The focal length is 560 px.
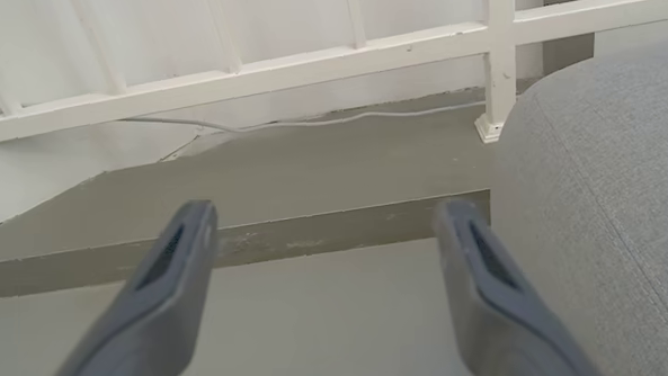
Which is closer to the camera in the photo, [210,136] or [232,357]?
[232,357]

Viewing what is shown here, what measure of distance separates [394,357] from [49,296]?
57.8 centimetres

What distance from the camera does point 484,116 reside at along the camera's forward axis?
89.2 centimetres

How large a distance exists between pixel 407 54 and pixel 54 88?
24.28 inches

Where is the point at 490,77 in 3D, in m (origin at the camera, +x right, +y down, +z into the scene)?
(0.234, -0.165, 0.830)

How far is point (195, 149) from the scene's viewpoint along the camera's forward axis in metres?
1.07

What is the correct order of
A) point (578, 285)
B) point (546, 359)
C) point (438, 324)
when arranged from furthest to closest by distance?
point (438, 324)
point (578, 285)
point (546, 359)

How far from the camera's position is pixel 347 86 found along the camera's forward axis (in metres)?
1.05

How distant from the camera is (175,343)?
84 mm

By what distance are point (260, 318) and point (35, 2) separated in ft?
2.09

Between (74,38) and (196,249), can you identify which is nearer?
(196,249)

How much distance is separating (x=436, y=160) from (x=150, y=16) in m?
0.59

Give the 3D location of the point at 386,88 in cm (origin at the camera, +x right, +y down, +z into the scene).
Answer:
(10.3, -19.0, 105.9)

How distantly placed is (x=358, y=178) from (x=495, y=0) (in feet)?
1.04

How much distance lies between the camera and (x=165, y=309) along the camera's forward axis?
0.08 m

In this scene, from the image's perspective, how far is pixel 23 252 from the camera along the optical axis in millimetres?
861

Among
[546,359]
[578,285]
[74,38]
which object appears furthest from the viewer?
[74,38]

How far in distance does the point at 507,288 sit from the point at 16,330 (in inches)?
36.24

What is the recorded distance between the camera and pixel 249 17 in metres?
1.02

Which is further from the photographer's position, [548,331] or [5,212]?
[5,212]

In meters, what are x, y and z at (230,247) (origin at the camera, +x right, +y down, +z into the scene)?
(-0.153, 0.089, 0.822)

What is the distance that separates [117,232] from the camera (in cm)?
85.8

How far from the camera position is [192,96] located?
2.744ft
